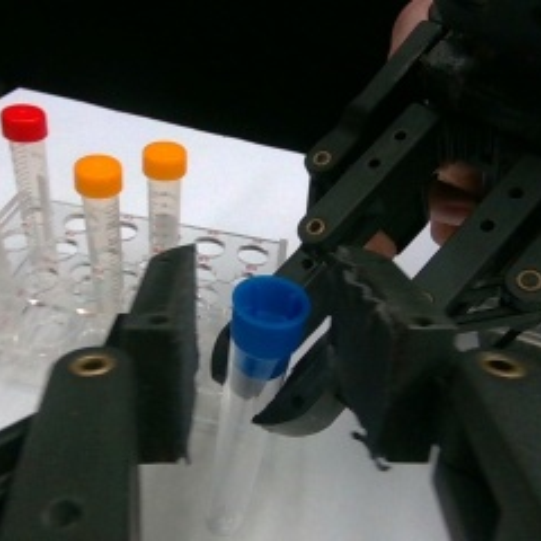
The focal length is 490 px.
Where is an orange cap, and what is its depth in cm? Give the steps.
Position in the image: (165, 154)
Endpoints: (143, 161), (185, 161)
Apparent size = 185 − 143 = 42 px
Actual size ≈ 2.0 cm
Distance = focal length × actual size ÷ apparent size = 490 × 2.0 ÷ 42 = 23.3 cm
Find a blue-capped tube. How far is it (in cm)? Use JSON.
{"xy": [271, 303], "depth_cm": 10.7}
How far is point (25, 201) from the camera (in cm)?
25.8
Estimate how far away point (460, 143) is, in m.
0.14
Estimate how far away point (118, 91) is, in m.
1.14
